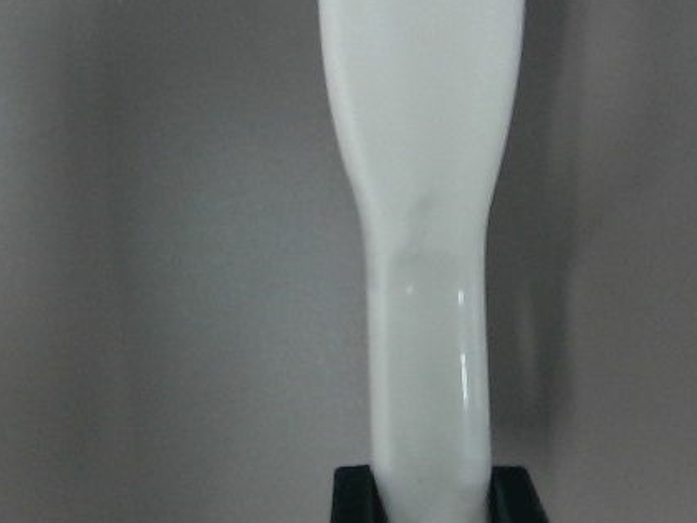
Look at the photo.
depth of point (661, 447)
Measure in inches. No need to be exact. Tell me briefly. Approximately 10 inches.
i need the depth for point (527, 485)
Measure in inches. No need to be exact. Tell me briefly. Depth: 6 inches.
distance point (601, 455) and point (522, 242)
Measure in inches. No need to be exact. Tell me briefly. ~3 inches
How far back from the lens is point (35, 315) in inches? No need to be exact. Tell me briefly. Its depth is about 9 inches.
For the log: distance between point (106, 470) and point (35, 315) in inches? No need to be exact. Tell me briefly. Around 2 inches, point to point.
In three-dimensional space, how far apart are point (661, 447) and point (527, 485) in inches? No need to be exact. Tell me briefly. It comes to 5 inches.
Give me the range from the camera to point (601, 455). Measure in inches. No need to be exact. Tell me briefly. That's 10 inches.
